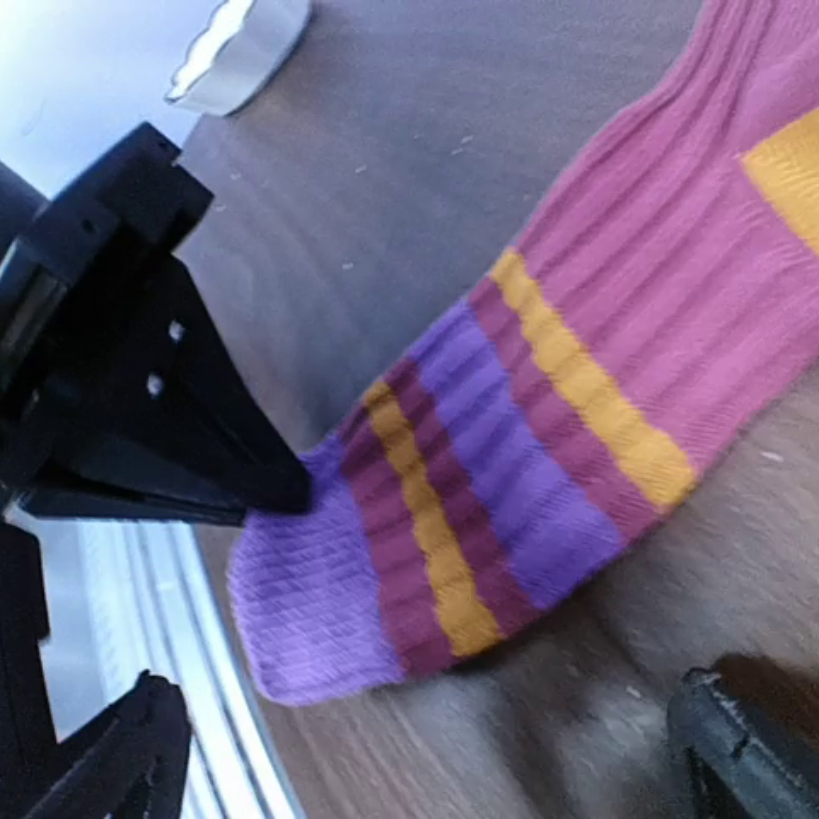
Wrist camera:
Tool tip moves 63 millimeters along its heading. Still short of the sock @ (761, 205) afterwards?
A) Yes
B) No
B)
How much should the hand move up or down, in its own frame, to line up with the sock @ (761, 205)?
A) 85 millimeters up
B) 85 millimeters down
A)
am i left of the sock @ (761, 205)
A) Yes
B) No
A)
